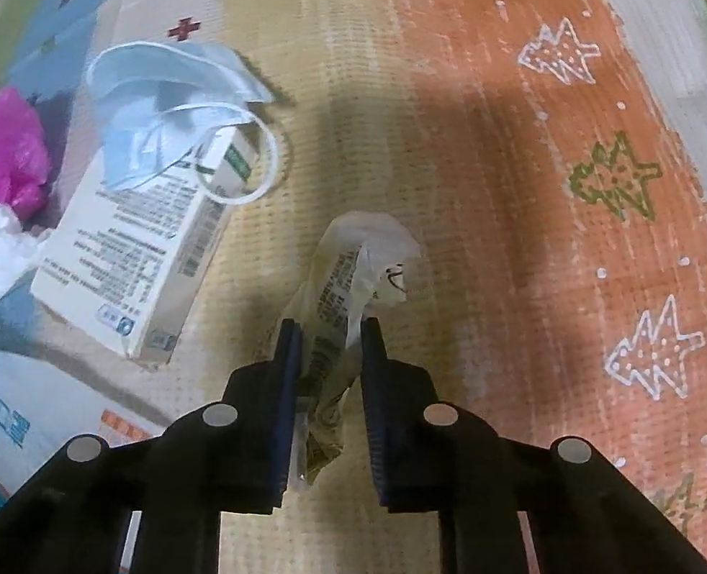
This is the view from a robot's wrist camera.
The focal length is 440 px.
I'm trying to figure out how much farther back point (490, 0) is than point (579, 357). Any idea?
1.5 inches more distance.
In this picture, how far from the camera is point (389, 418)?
The depth is 3.3 inches.
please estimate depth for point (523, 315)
Close to 5.8 inches.
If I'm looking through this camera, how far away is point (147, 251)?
Estimated at 6.0 inches.
